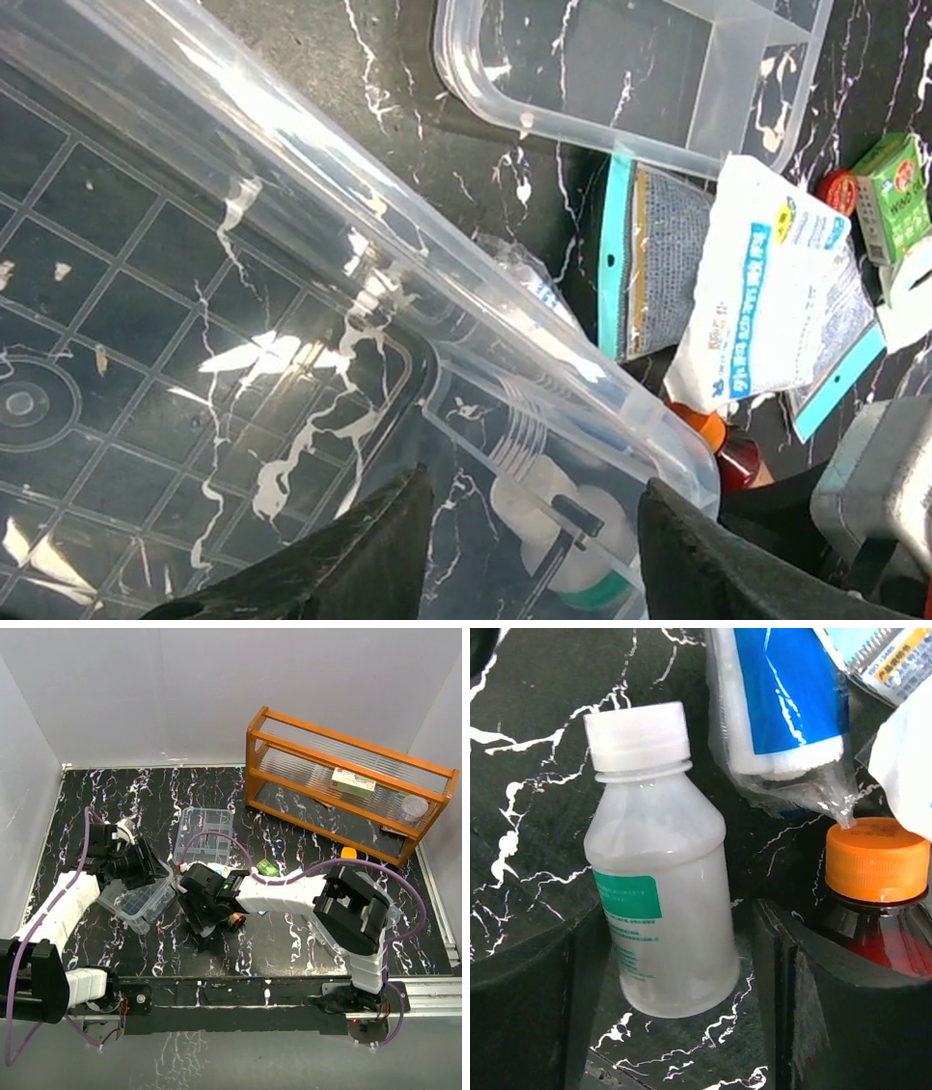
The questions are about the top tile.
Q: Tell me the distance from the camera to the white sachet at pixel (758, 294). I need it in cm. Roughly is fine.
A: 27 centimeters
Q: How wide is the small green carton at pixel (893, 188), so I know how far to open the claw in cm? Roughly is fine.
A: 4 centimeters
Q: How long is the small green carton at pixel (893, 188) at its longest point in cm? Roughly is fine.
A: 6 centimeters
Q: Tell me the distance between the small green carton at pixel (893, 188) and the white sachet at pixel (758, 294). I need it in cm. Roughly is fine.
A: 12 centimeters
